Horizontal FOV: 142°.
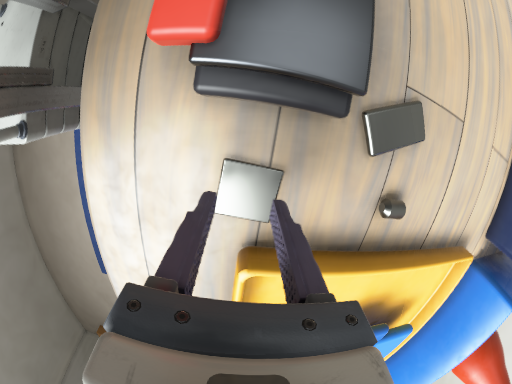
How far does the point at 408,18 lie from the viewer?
0.13 metres

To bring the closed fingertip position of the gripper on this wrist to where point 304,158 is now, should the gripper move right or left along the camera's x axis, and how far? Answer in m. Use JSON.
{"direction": "right", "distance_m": 0.058}

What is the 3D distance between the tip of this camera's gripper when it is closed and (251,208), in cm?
4.3

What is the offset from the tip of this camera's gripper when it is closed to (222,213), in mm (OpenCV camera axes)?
(-24, 12, 43)

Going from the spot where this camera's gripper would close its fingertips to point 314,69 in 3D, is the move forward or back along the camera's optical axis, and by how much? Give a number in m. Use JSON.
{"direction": "back", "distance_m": 0.050}

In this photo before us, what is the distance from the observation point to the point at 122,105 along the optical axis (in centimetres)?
16.6

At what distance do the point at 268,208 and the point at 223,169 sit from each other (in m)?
0.06

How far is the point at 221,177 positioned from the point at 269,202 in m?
0.05

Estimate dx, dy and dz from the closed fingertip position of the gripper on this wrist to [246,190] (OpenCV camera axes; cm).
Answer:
(0.1, -1.2, 3.4)

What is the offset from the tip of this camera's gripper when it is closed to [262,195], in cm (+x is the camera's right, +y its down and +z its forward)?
(1.6, -0.7, 3.7)

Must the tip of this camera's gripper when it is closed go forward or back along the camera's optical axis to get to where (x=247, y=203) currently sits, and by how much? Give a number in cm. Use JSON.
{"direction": "forward", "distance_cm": 4.0}

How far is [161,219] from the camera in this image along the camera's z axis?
215 millimetres

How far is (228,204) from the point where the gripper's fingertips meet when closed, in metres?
0.04

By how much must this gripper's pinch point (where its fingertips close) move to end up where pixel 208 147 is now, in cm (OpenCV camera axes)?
(-3.5, -5.2, 2.1)

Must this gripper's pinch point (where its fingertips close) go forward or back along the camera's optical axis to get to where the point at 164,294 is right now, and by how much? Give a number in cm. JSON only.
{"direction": "back", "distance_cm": 11.4}

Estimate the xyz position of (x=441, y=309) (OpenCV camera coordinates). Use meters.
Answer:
(0.540, 0.342, 0.358)

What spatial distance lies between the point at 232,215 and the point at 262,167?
2.32 inches

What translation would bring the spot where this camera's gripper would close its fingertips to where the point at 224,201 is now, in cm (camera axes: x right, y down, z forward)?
(-2.2, -0.1, 3.8)

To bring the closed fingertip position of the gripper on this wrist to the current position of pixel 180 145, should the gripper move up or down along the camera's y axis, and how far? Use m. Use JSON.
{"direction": "up", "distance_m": 0.055}

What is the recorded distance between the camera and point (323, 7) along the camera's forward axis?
0.10m
